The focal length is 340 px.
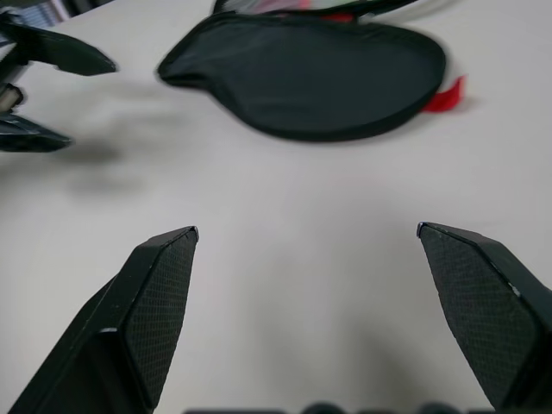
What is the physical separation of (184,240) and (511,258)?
0.259ft

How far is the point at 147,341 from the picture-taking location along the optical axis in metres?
0.066

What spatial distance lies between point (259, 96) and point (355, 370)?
0.744 feet

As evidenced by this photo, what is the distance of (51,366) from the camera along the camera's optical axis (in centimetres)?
5.5

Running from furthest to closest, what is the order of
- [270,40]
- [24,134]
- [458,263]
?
[270,40] > [24,134] > [458,263]

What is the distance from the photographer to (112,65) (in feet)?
0.841

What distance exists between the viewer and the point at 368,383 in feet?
0.424

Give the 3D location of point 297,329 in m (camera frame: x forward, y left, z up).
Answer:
(0.153, -0.012, -0.055)

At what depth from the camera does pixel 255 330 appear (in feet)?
0.501

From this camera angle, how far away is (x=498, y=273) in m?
0.068

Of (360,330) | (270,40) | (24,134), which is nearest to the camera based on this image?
(360,330)

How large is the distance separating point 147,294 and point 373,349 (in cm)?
10.3

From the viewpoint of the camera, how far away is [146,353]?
0.216 ft

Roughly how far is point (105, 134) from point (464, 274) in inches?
12.16

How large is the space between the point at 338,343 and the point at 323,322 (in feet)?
0.038

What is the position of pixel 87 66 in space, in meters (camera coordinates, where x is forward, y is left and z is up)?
(0.261, 0.143, 0.108)

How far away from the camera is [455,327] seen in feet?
0.275

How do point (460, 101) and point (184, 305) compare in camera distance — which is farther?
point (460, 101)

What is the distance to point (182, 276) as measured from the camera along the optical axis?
0.298 feet

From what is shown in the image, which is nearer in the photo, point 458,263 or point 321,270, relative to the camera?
point 458,263

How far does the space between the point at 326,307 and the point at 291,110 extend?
166mm

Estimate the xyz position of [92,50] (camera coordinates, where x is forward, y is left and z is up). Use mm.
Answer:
(254, 135, 118)

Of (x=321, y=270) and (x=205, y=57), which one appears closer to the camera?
(x=321, y=270)
